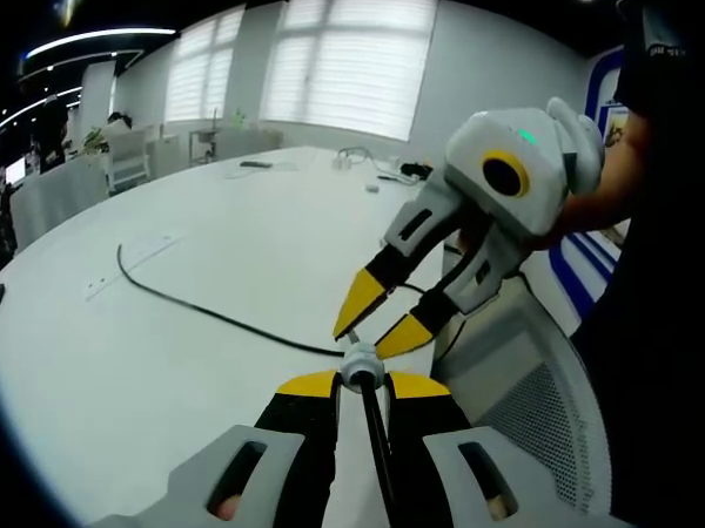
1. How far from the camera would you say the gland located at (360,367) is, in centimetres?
11.3 cm.
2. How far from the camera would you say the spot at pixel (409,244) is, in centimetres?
15.9 cm.
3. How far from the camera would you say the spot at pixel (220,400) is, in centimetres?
23.0 cm.
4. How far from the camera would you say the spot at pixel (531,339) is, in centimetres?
21.8 cm.
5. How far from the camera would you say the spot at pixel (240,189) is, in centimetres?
82.1 cm.
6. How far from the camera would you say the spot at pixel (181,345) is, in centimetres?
27.4 cm.
